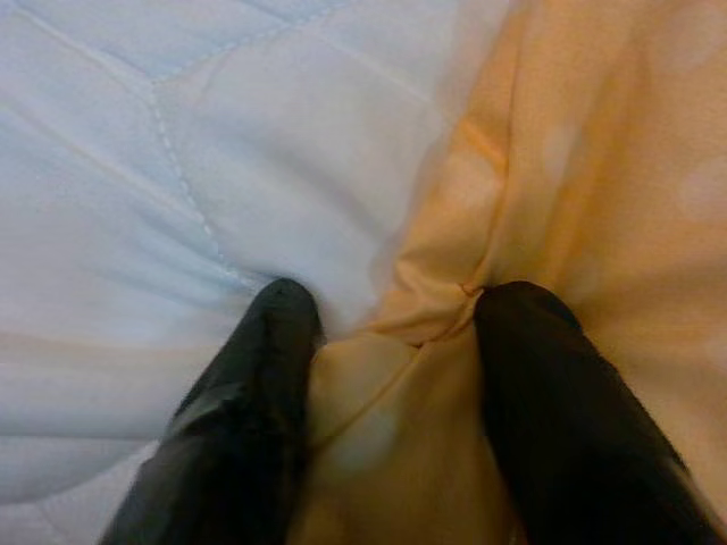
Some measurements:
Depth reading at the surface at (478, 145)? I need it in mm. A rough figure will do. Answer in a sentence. In camera coordinates, the surface at (478, 145) has a depth of 91 millimetres.
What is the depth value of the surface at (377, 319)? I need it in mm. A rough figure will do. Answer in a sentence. The depth at the surface at (377, 319) is 92 millimetres.
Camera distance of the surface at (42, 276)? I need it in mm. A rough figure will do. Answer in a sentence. The surface at (42, 276) is at a depth of 95 millimetres.
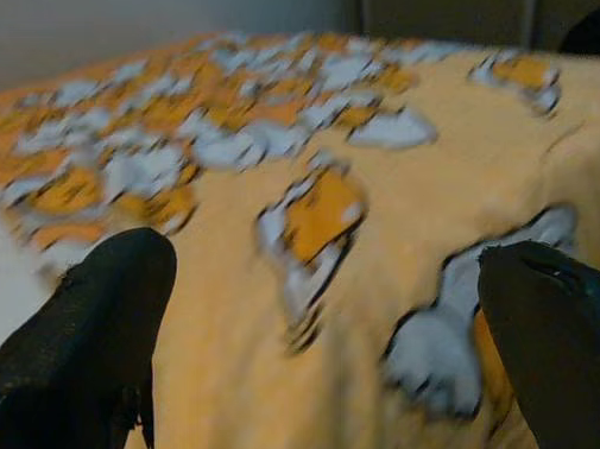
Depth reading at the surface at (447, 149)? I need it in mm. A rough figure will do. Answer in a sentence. In camera coordinates, the surface at (447, 149) has a depth of 597 millimetres.
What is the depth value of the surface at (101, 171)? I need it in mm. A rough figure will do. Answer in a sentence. The depth at the surface at (101, 171) is 680 millimetres.
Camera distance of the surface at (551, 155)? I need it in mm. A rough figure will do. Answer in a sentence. The surface at (551, 155) is at a depth of 567 millimetres.
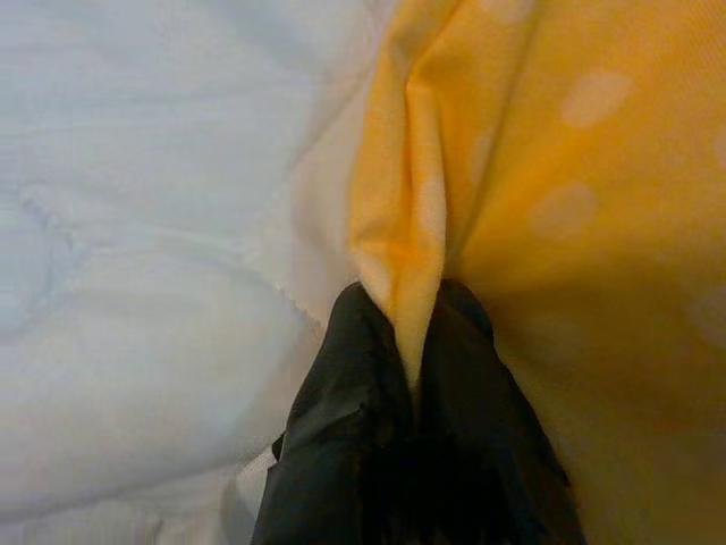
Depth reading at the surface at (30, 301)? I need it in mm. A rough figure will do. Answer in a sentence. In camera coordinates, the surface at (30, 301) has a depth of 95 millimetres.
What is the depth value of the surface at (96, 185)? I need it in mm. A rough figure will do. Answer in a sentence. The depth at the surface at (96, 185) is 99 millimetres.
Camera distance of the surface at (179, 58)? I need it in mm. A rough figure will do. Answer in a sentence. The surface at (179, 58) is at a depth of 99 millimetres.
